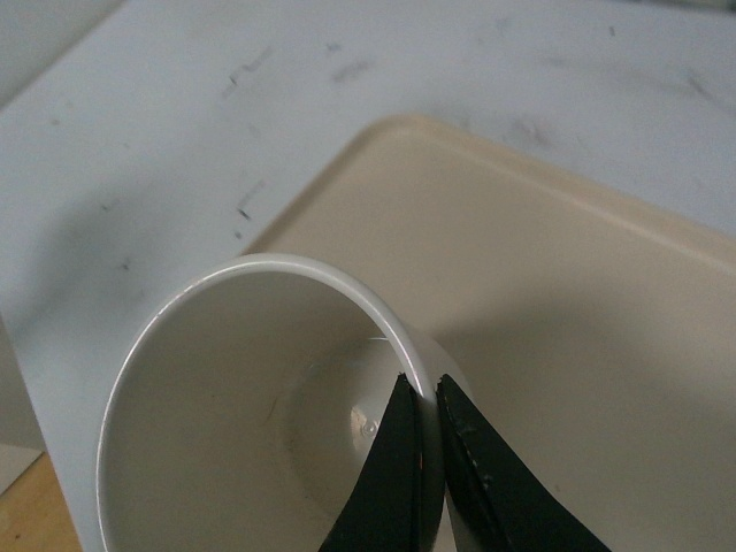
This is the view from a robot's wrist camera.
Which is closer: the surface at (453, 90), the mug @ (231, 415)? the mug @ (231, 415)
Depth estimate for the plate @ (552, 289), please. approximately 8.9 inches
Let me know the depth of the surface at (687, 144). approximately 9.5 inches
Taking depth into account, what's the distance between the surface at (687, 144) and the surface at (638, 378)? approximately 5.3 inches
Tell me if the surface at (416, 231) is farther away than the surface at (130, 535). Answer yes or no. yes
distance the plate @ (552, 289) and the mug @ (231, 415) approximately 6.3 inches
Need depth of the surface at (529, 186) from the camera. approximately 10.2 inches
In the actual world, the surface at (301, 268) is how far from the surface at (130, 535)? approximately 3.2 inches
